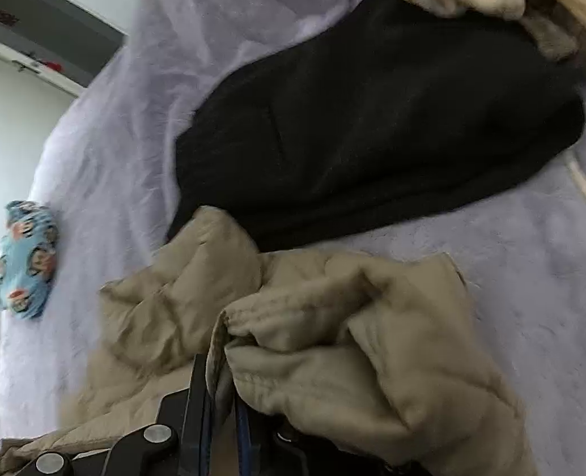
I want to know how far point (255, 157) is from the camera. Reply in plain English. 34.3 cm, roughly.
Depth reading at point (465, 29)? Reply in plain English. Looks like 25.5 cm.
what's the real distance point (271, 130) to point (11, 282)
Reply in plain English. Around 68.4 cm.
between point (11, 282) and point (271, 130) which is further from camera
Reply in plain English. Farther: point (11, 282)
Depth to point (43, 395), please. Reply in plain English. Estimated at 50.9 cm.
Estimate how far from the lens point (313, 94) is. Reply in plain English. It's 33.8 cm away.
Distance between point (313, 94) and point (465, 29) please
Reply in plain English. Somewhere around 17.5 cm.
